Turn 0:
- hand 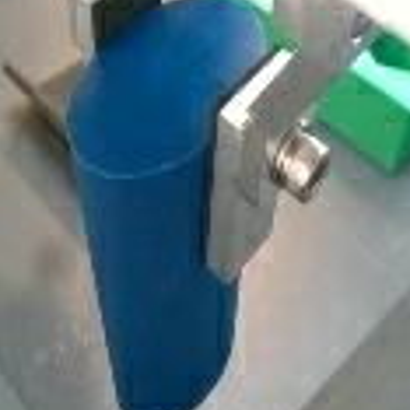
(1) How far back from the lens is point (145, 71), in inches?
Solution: Around 5.2 inches
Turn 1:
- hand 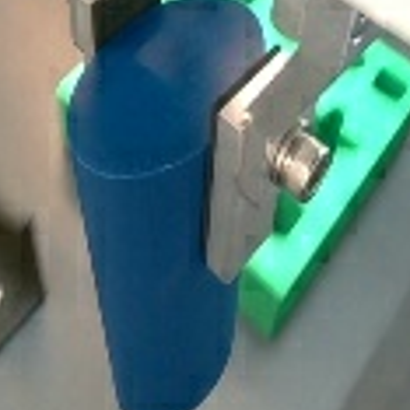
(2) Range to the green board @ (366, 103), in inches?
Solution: Around 19.0 inches
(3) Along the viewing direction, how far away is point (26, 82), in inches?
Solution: Around 20.9 inches
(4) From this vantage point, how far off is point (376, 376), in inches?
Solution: Around 15.7 inches
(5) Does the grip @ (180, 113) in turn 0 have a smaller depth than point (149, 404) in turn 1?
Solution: Yes
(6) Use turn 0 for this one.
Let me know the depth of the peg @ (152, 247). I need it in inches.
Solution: Around 5.0 inches
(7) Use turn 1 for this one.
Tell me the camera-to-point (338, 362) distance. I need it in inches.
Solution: Around 16.4 inches
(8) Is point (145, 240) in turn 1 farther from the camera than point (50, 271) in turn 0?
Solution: No
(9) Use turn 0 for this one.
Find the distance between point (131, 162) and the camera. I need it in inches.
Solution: Around 4.5 inches
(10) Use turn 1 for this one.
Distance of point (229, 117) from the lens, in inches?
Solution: Around 4.5 inches
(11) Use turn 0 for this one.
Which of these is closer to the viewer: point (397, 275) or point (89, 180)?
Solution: Point (89, 180)
